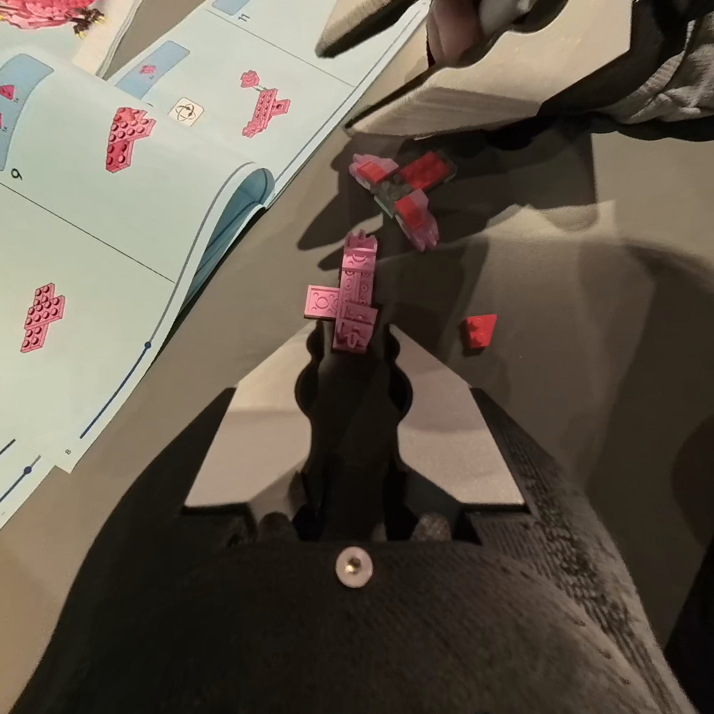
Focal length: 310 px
### Pixel (316,509) and pixel (227,301): which of them is farther from the lens? Answer in a sentence.
I'd go with pixel (227,301).

### Camera distance of pixel (394,344)? (Unit: centimetres) Answer in a sentence.
That's 12.4 cm.

### What depth does the camera see pixel (388,82) at? (Unit: centimetres) Answer in a sentence.
Its depth is about 19.4 cm.

### Distance from pixel (227,301) to pixel (394,344)? (Unit: centimetres) Tell me briefly.
Roughly 9.0 cm.

### Distance of pixel (238,588) from the lens? (Unit: centimetres) Answer in a sentence.
The camera is 4.7 cm from pixel (238,588).

### Please estimate how far pixel (316,509) lies from pixel (238,588). (Unit: centimetres) Tell me briefly.
approx 9.2 cm

### How far off is pixel (710,520) from whoever took this picture? (Unit: centimetres) Tell me briefly.
Close to 13.9 cm.

### I want to know how far pixel (558,192) is from the camera. (Unit: centimetres) Answer in a sentence.
Its depth is about 17.9 cm.

